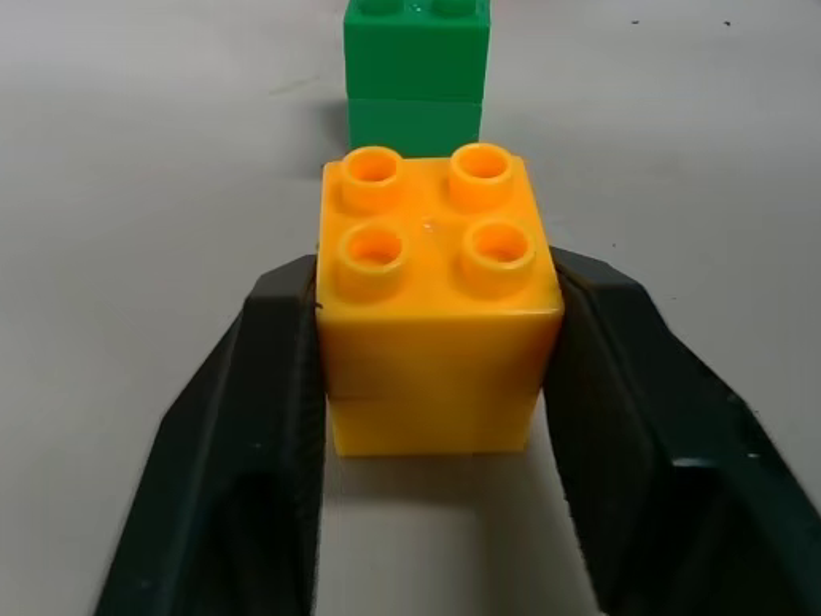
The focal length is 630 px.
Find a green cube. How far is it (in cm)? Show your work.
Location: (419, 19)
Edges: (344, 23), (488, 28)
Apparent size = √((488 - 344)² + (28 - 23)²) = 144 px
Real size ≈ 2.9 cm
Distance = focal length · real size / apparent size = 630 · 2.9 / 144 = 12.7 cm
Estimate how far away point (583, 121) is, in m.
0.158
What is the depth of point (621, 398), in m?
0.065
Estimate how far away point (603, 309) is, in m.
0.073
